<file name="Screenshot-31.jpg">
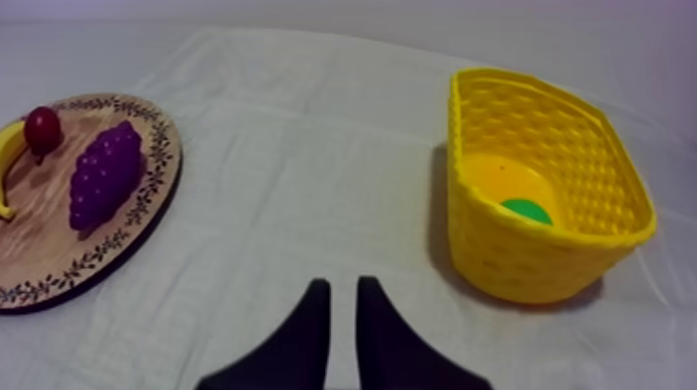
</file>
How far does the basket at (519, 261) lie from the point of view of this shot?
roughly 25.7 centimeters
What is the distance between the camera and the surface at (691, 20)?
roughly 45.6 centimeters
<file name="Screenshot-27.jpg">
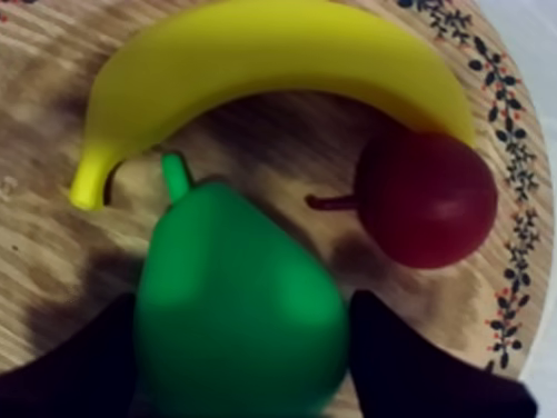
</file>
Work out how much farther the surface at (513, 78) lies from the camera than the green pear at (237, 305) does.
roughly 6.1 centimeters
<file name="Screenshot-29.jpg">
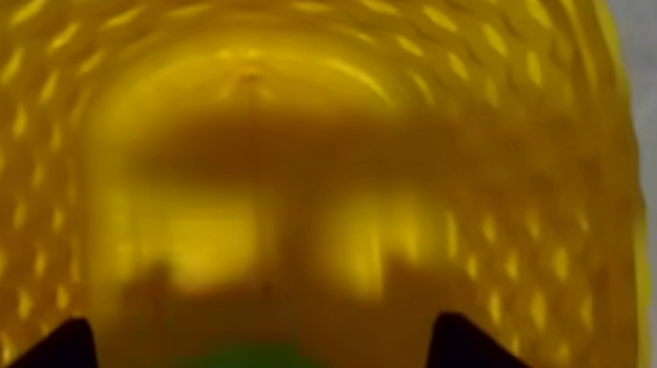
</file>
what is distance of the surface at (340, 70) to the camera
roughly 22.3 centimeters
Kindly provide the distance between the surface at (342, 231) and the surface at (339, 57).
roughly 6.5 centimeters
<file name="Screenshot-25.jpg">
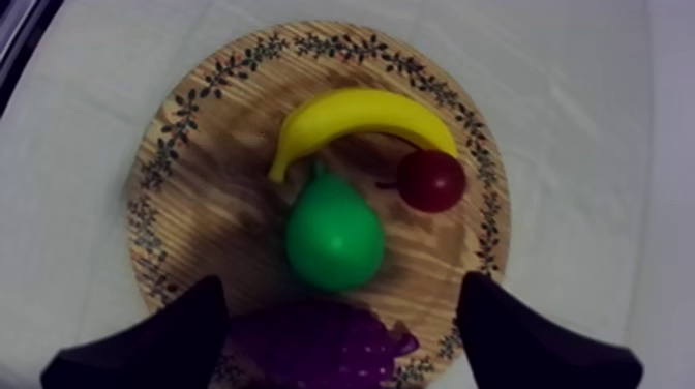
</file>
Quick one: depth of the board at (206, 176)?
roughly 26.2 centimeters
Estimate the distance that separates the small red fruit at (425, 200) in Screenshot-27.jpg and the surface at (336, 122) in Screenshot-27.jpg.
roughly 4.7 centimeters
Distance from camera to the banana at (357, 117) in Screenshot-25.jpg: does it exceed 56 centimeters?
no
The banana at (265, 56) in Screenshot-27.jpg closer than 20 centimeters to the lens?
yes
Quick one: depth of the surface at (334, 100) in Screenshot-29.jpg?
roughly 22.4 centimeters
